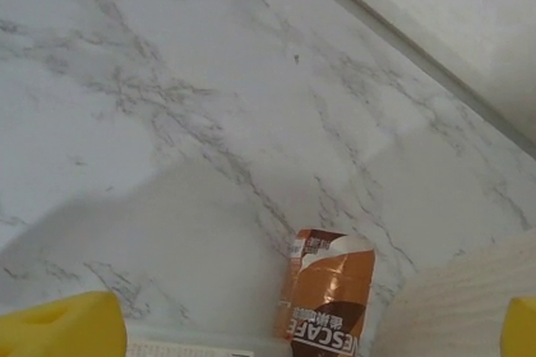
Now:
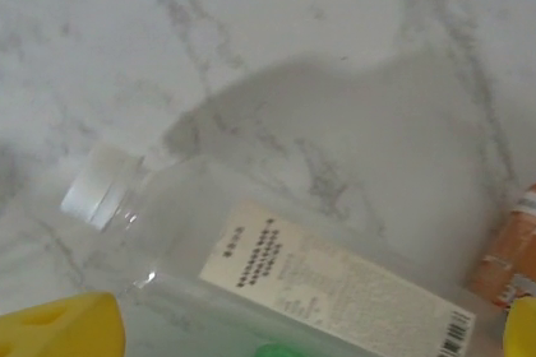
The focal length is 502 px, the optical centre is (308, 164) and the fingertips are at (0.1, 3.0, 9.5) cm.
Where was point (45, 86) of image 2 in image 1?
out of view
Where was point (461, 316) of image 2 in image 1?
[240, 356]
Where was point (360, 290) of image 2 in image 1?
out of view
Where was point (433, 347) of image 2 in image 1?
out of view
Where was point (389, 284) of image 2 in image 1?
[166, 352]
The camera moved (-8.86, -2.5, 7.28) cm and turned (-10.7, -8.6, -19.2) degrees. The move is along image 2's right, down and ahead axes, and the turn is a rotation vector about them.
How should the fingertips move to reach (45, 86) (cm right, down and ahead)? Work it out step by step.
Match in image 1: out of view, so can't triangulate
Estimated depth ≈ 21.0 cm
Right of the camera = (x − centre x) × depth / focal length = (45 − 308) × 21.0 / 502 = -11.0 cm
Down from the camera = (y − centre y) × depth / focal length = (86 − 164) × 21.0 / 502 = -3.3 cm
Offset = (right, down, depth) − fingertips = (-11.0, -3.3, 21.0) − (0.1, 3.0, 9.5) = (-11.1, -6.3, 11.5) cm
Would closing now pinch that exact spot? no
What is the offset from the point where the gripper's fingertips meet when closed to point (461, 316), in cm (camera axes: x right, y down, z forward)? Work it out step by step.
Match in image 1: (240, 356)
Lens distortion: small
With the camera's turn undone = (240, 356) rotated by (10.7, 8.6, 19.2) degrees = (276, 236)
Parallax in x = 276 − 461 = -185 px
Pixels from centre = 276 − 308 = -32 px
Depth = (focal length × move right − pixels from centre × move ahead) / parallax = (502 × (-8.86) − (-32) × 7.28) / (-185) = (-4447.72 − (-232.96)) / (-185) = -4214.76 / (-185) = 22.8 cm
Right of the camera = (x − centre x) × depth / focal length = (461 − 308) × 22.8 / 502 = 6.9 cm
Down from the camera = (y − centre y) × depth / focal length = (316 − 164) × 22.8 / 502 = 6.9 cm
Offset = (right, down, depth) − fingertips = (6.9, 6.9, 22.8) − (0.1, 3.0, 9.5) = (6.8, 3.9, 13.3) cm
Would closing now pinch that exact spot? no
